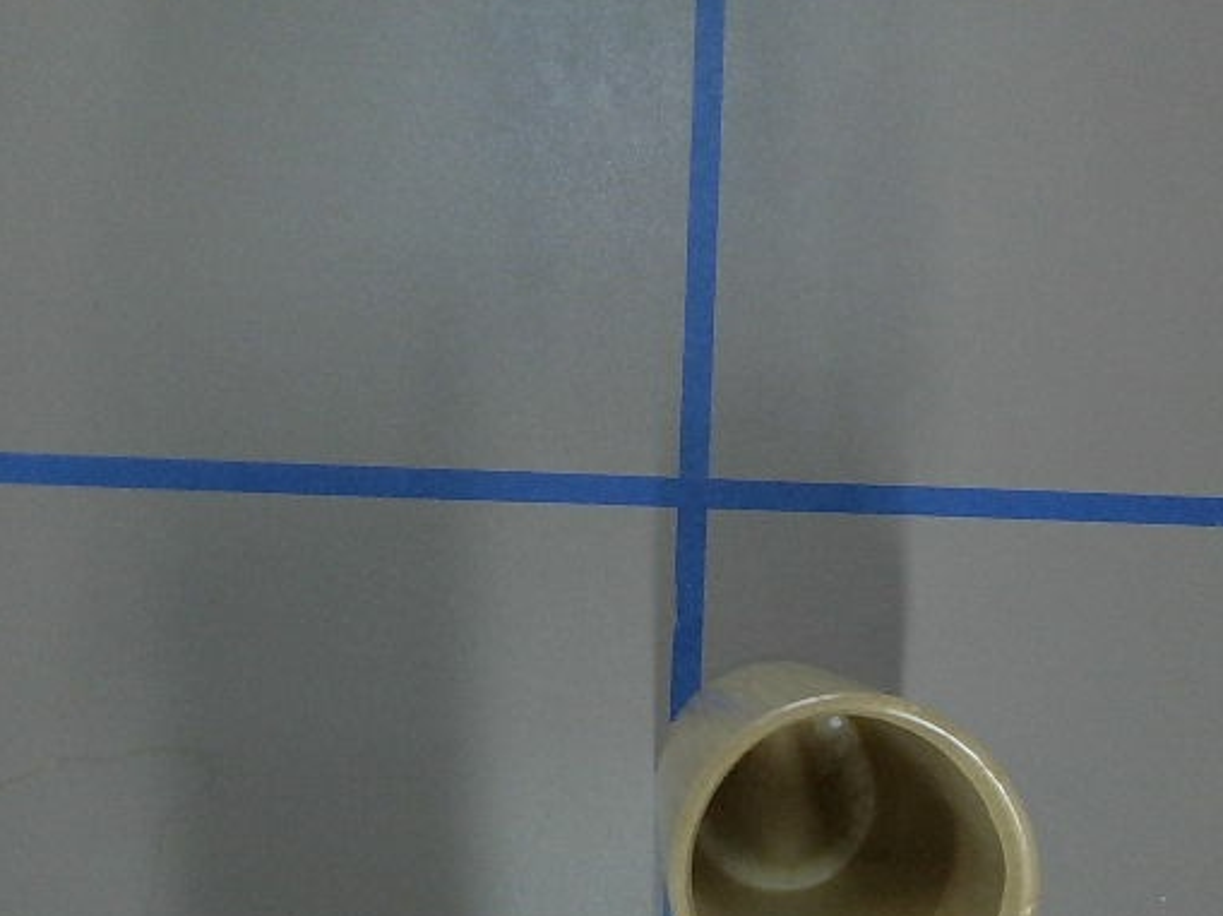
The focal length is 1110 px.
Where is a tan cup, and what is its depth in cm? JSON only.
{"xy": [854, 852], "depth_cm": 36.0}
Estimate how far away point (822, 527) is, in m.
0.374
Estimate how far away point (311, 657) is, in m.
0.363
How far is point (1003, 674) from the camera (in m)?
0.376
